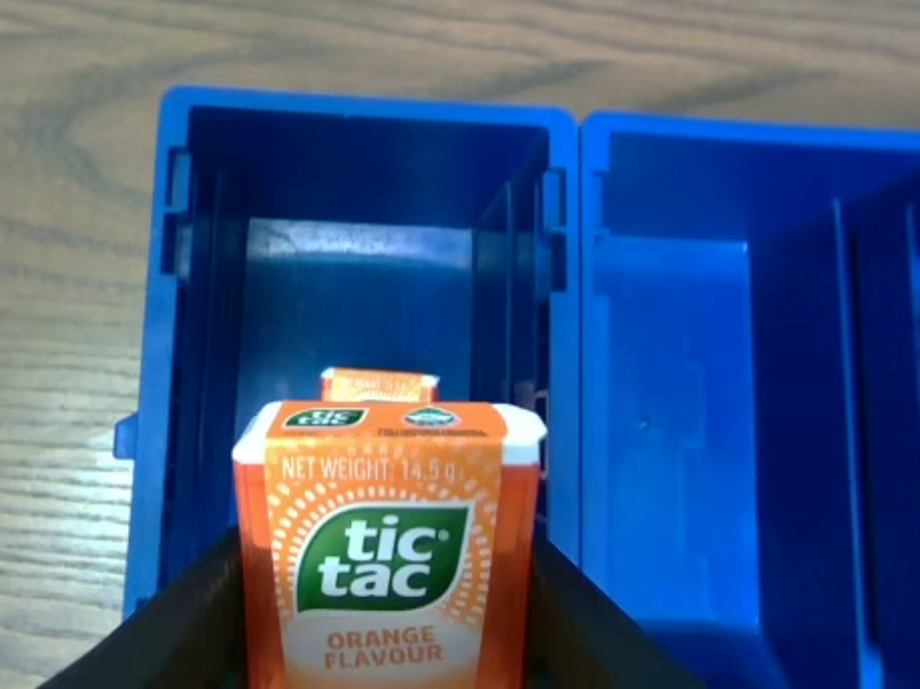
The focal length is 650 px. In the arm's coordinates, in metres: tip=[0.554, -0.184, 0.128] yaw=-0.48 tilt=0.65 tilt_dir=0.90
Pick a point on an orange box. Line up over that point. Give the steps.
Orange box: pixel (390, 537)
Where the gripper would land: (373, 570)
Error right in the picture ≈ 0.000 m
Error up in the picture ≈ 0.008 m
Picture right, in the arm's axes = (cos(yaw), sin(yaw)) = (cos(-0.48), sin(-0.48)) = (0.887, -0.462)
Picture up, in the arm's axes = (-sin(yaw), cos(yaw)) = (0.462, 0.887)
Move = error right × picture right + error up × picture up = 0.000 × (0.887, -0.462) + 0.008 × (0.462, 0.887) = (0.004, 0.007) m
New position = tip + move = (0.554, -0.184) + (0.004, 0.007) = (0.558, -0.177) m
Length of the move = √(0.004² + 0.007²) = 0.008 m
Already lined up (within 0.02 m)? 0.008 < 0.02, so yes
